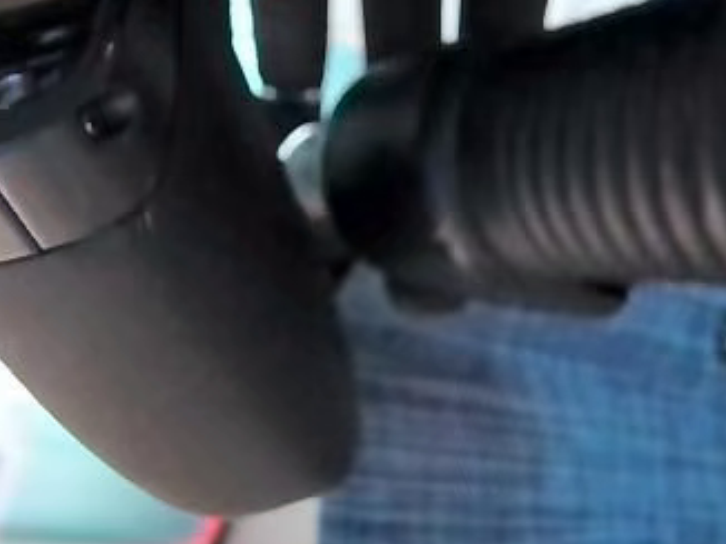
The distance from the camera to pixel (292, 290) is 7.9 centimetres.
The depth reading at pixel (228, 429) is 8.3 centimetres.
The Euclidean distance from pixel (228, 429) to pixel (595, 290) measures 4.6 centimetres.
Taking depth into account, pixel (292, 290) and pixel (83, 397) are 2.6 centimetres apart.
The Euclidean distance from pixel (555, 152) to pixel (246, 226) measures 3.3 centimetres.
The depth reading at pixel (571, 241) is 7.4 centimetres.
